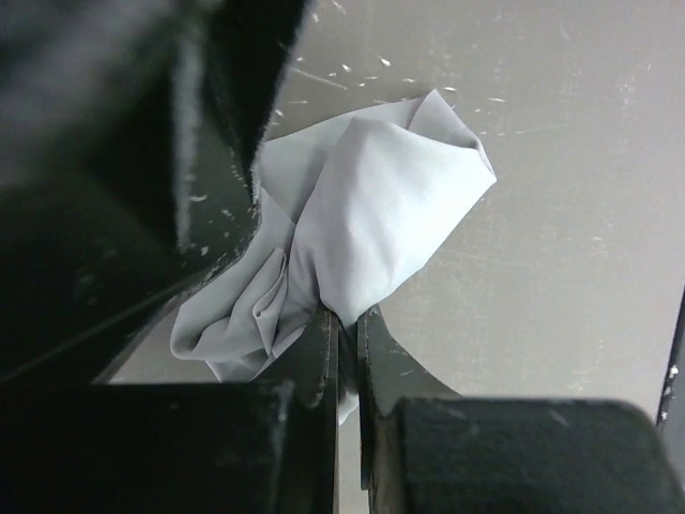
- Tell me: the spot at pixel (465, 174) or the spot at pixel (561, 331), which is nearer the camera? Use a full sentence.
- Of the spot at pixel (465, 174) and the spot at pixel (561, 331), the lower depth value goes to the spot at pixel (465, 174).
- If you measured from the camera, would the spot at pixel (110, 422) or the spot at pixel (514, 150) be closer? Use a full sentence.
- Between the spot at pixel (110, 422) and the spot at pixel (514, 150), the one closer to the camera is the spot at pixel (110, 422).
- Is the separation between the spot at pixel (466, 62) and the camera under 22 centimetres? True or false?
- true
- How far off is the spot at pixel (374, 275) from the spot at pixel (514, 150) in centimetres? Use a full sentence.
- The spot at pixel (374, 275) lies at a distance from the spot at pixel (514, 150) of about 8.1 centimetres.
- Please estimate how far the spot at pixel (466, 62) lies from the spot at pixel (465, 174). (in centimetres) Use a full sentence.
- The real-world distance between the spot at pixel (466, 62) and the spot at pixel (465, 174) is approximately 5.1 centimetres.
- how far is it the spot at pixel (110, 422) to the spot at pixel (621, 109)
(in centimetres) Use a full sentence.
- As the crow flies, the spot at pixel (110, 422) to the spot at pixel (621, 109) is 19.2 centimetres.
- The spot at pixel (621, 109) is how far from the camera in centimetres? Use a full sentence.
- In this image, the depth of the spot at pixel (621, 109) is roughly 16.0 centimetres.
